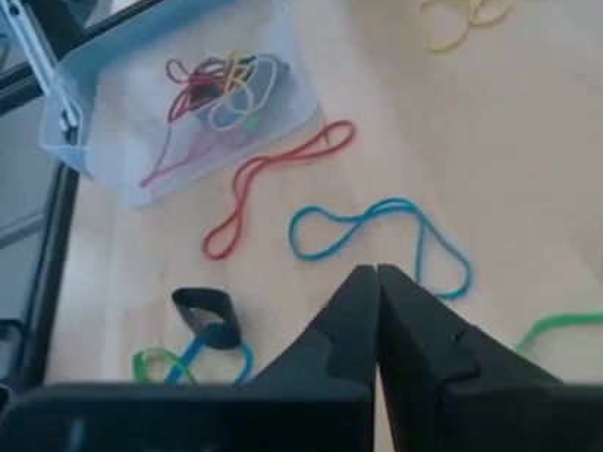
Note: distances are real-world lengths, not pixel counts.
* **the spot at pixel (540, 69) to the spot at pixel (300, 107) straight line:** 177 millimetres
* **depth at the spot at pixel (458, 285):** 244 millimetres
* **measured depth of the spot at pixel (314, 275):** 283 millimetres
